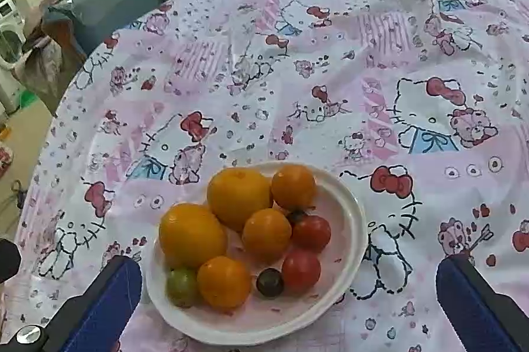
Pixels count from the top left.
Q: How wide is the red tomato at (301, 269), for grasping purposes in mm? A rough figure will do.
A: About 30 millimeters
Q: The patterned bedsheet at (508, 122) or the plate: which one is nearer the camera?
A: The plate
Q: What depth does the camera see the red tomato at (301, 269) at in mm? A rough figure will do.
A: About 267 millimeters
